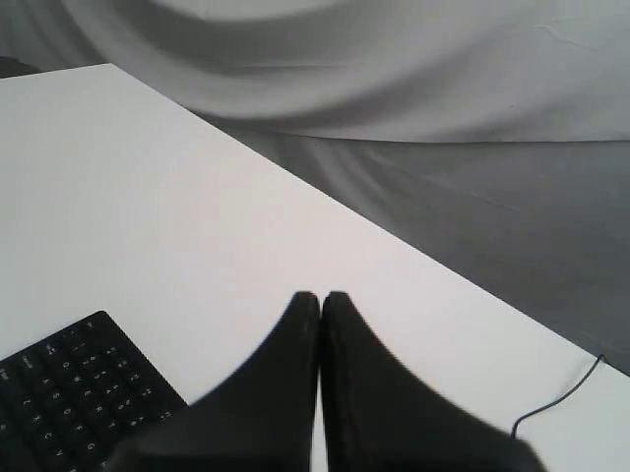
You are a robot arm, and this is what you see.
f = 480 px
Operator: I need to line up with the keyboard at [80, 390]. How far sideways?
Robot: Left: 19.6 cm
Operator: Estimate how much forward motion is left before the fingertips draw level with the keyboard at [80, 390].
Robot: About 23.6 cm
